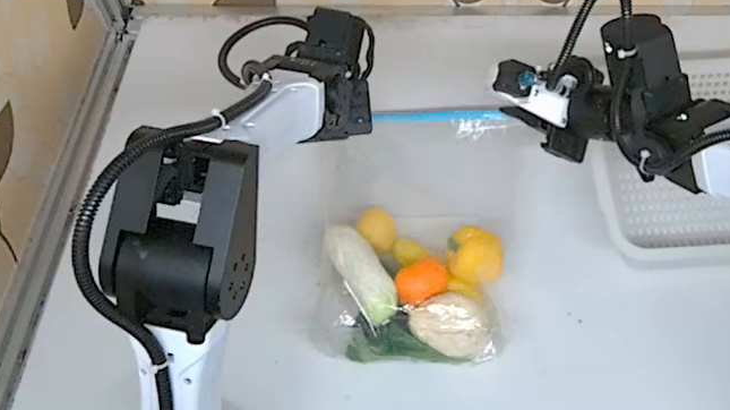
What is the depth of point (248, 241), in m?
0.61
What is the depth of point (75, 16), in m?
1.17
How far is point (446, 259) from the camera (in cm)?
90.4
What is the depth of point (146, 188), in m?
0.58
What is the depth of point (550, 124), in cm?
84.2
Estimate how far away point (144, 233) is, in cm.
57.7
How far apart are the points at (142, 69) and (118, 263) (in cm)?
66.0
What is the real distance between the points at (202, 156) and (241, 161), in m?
0.05
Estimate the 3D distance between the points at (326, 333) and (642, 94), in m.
0.41
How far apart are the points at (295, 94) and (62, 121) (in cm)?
57.7
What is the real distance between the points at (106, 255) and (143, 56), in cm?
68.6
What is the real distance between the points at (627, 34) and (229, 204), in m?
0.38
